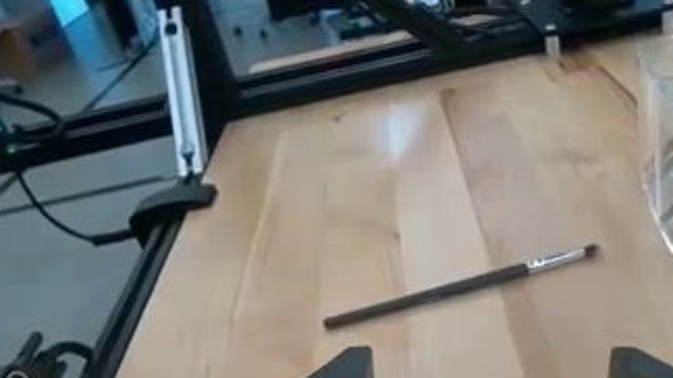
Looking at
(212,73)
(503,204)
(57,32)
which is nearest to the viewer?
(503,204)

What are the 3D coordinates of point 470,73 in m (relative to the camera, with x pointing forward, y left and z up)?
(0.611, -0.122, 0.103)

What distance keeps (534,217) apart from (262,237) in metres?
0.17

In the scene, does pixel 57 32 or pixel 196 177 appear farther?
pixel 57 32

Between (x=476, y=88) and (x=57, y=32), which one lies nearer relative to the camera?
(x=476, y=88)

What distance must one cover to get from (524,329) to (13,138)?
0.57 meters

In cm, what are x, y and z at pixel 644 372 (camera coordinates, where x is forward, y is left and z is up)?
(8.7, -4.3, -2.5)

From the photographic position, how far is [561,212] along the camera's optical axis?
14.51 inches

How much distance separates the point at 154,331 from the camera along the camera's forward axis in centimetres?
37.5

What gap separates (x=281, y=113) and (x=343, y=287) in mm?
308

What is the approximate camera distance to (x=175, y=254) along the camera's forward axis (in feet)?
1.47

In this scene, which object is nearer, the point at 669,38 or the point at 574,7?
the point at 669,38

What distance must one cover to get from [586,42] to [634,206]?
294 mm

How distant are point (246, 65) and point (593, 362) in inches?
19.48

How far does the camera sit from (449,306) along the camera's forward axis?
321mm

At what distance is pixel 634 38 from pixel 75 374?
0.51m

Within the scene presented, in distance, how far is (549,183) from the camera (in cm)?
40.1

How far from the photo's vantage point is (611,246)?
32.8cm

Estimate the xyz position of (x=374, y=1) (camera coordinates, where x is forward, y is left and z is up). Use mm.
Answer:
(609, -36, 162)

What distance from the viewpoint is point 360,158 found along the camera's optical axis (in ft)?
1.66

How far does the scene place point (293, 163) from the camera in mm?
532

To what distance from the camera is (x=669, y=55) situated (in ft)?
1.74

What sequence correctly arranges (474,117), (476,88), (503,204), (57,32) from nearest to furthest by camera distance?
(503,204)
(474,117)
(476,88)
(57,32)
